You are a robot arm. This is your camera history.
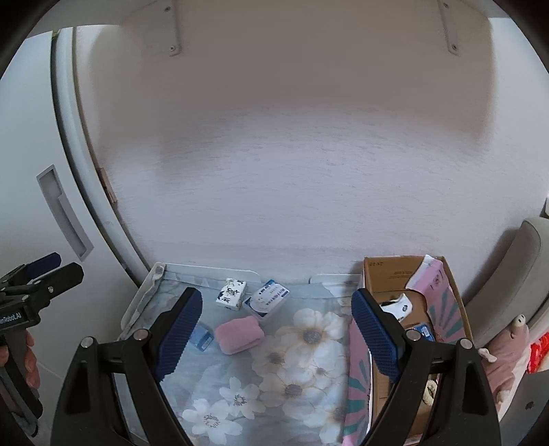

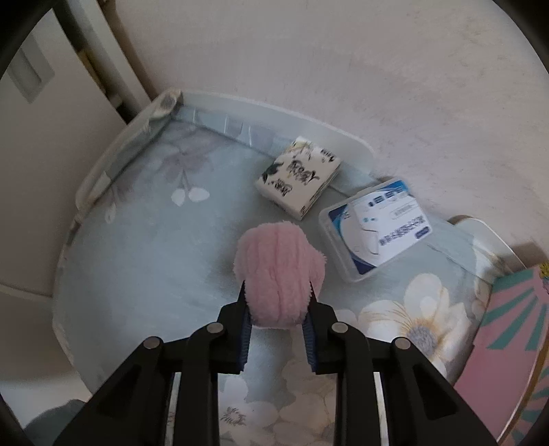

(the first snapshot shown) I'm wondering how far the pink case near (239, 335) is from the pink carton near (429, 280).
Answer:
38.4 cm
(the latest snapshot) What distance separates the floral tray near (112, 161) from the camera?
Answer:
22.3 cm
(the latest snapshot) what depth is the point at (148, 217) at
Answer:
19.9 cm
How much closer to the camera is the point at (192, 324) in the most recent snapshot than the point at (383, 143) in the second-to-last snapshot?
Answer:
8.4 cm
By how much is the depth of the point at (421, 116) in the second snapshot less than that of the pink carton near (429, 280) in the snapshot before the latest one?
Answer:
21.8 cm
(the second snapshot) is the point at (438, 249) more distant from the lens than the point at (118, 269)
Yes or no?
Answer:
No
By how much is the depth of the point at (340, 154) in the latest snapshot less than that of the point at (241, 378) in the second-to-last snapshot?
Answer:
8.1 cm
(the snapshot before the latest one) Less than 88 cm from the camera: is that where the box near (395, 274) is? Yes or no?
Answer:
Yes
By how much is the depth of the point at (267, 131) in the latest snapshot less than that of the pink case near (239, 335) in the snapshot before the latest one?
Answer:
12.1 cm
